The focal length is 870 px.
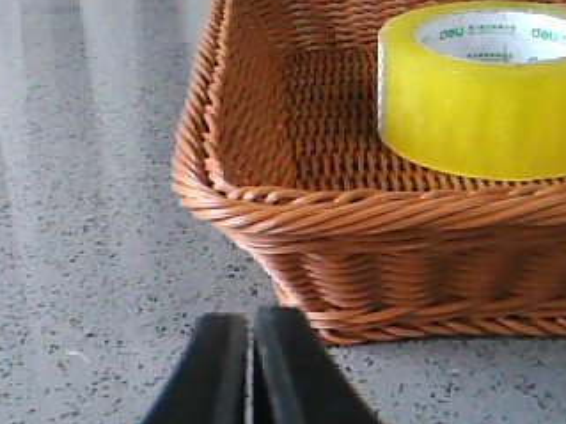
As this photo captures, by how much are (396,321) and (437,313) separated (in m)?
0.01

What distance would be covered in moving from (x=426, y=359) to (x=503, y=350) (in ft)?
0.09

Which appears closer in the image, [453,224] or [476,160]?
[453,224]

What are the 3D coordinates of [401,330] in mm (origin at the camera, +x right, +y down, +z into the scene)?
(41, 40, 302)

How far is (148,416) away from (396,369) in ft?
0.71

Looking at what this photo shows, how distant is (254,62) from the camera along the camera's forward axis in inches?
17.84

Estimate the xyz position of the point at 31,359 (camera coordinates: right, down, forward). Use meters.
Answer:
(-0.089, 0.052, 0.311)

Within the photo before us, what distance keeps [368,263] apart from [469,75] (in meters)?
0.12

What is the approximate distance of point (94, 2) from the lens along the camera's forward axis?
2.319 feet

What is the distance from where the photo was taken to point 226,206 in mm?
257

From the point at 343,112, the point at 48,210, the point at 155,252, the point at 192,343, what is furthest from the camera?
the point at 343,112

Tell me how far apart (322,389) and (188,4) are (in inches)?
24.93

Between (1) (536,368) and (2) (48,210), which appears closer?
(1) (536,368)

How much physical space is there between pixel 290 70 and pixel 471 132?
0.559 ft

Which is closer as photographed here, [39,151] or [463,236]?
[463,236]

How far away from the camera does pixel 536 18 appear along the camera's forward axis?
422 mm

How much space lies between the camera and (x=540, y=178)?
0.38m

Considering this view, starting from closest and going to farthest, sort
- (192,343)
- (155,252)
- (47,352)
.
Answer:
1. (192,343)
2. (47,352)
3. (155,252)

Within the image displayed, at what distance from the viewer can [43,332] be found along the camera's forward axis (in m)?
0.32

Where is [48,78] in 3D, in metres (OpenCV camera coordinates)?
(-0.152, -0.087, 0.560)

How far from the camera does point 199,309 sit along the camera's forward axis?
0.33 m

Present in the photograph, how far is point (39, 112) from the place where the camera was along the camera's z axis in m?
0.51

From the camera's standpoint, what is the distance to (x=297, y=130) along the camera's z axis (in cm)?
44.1
